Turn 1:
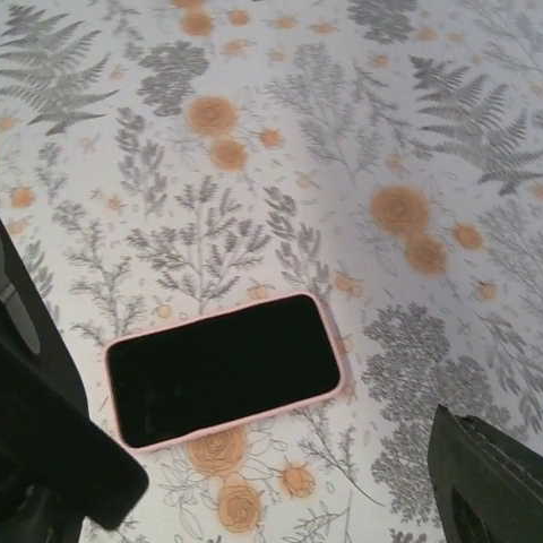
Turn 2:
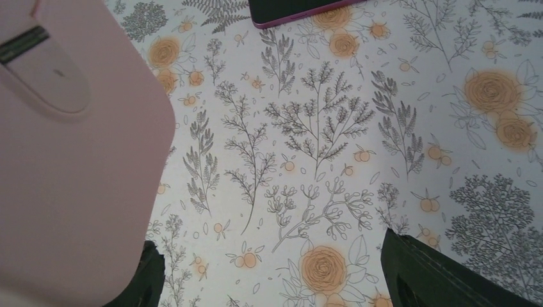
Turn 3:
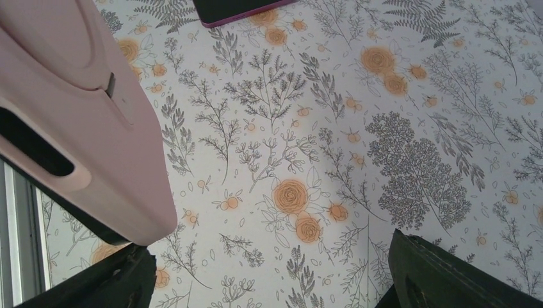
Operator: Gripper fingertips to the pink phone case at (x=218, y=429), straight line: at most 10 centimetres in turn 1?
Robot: No
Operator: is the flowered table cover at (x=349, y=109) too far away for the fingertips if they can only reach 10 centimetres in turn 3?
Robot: Yes
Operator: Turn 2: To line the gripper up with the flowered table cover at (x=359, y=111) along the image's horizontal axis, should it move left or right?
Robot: Right
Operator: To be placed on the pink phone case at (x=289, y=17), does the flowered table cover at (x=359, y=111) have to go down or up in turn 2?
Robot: Up
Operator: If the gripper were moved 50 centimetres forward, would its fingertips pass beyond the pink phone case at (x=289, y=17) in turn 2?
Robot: Yes
